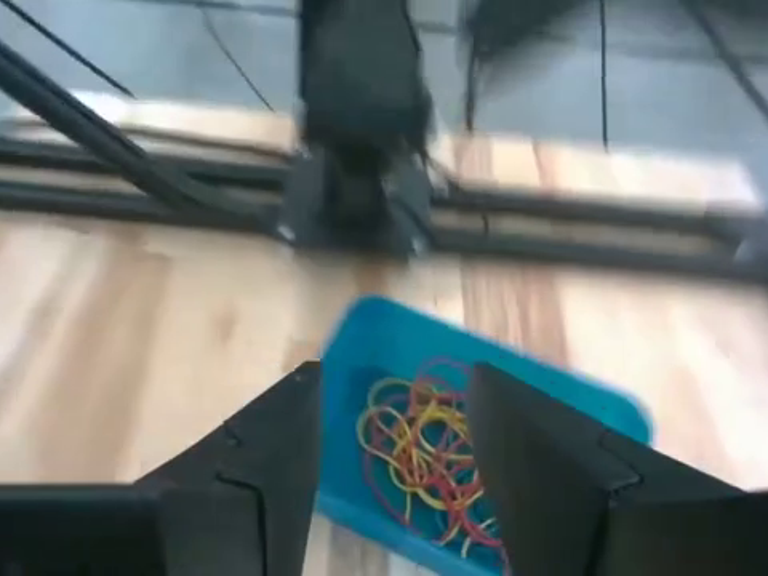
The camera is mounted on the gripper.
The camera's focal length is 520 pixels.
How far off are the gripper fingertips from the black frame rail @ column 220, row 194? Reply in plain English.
From the end effector fingertips to the black frame rail @ column 220, row 194 it is 35.3 cm.
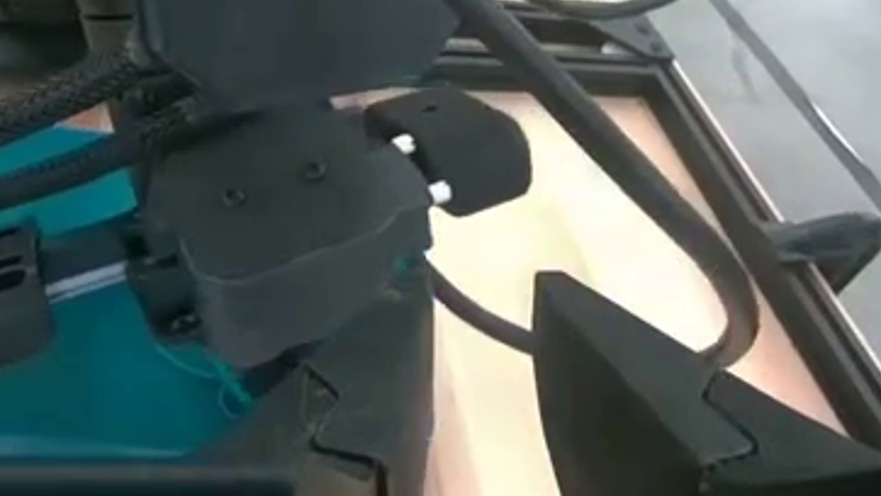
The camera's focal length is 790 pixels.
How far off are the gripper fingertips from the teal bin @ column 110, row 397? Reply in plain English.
From the end effector fingertips to the teal bin @ column 110, row 397 it is 23.4 cm.
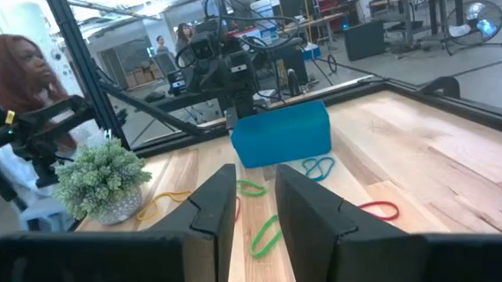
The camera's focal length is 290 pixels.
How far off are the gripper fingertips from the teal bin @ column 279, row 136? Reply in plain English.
From the end effector fingertips to the teal bin @ column 279, row 136 it is 40.9 cm.
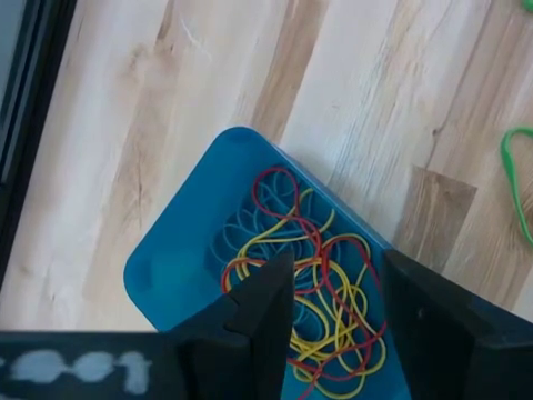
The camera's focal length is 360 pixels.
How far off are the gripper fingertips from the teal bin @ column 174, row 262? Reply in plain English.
From the end effector fingertips to the teal bin @ column 174, row 262 it is 16.9 cm.
